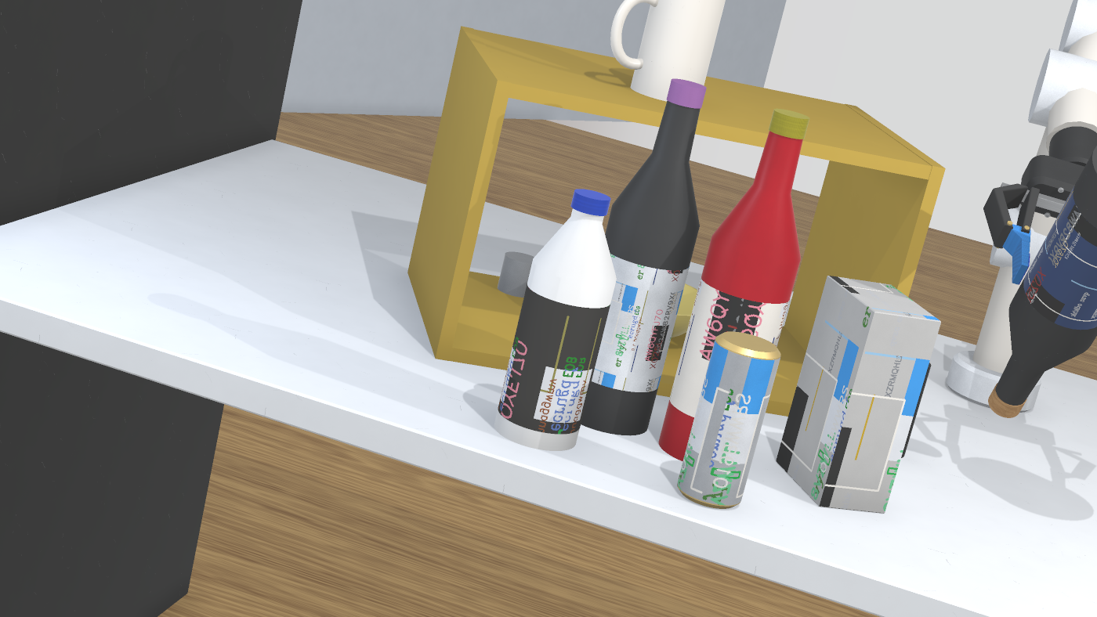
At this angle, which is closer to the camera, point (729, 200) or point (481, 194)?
point (481, 194)

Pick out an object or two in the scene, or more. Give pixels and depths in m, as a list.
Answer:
- bottle [742, 274]: 1.620 m

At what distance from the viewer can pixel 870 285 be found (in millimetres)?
1676

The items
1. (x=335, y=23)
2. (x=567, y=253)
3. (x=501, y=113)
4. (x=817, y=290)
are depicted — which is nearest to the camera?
(x=567, y=253)

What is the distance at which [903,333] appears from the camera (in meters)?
1.605

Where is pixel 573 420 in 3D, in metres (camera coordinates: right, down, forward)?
(0.021, 0.092, 1.624)

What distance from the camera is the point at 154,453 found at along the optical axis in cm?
239.3

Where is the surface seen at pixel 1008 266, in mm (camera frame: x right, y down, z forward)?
(468, -43, 2028)

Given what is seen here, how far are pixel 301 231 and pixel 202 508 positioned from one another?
25.63 inches

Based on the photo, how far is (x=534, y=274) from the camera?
5.239 ft

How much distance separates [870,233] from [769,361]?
413 mm

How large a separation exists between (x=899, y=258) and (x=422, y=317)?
1.474 ft

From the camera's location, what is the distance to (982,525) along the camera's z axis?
1686 millimetres

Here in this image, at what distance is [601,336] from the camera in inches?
63.60

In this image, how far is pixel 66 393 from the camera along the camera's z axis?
6.922 feet

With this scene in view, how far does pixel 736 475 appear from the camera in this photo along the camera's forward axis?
61.88 inches

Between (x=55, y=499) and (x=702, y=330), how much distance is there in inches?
33.78

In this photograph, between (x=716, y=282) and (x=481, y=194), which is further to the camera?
(x=481, y=194)
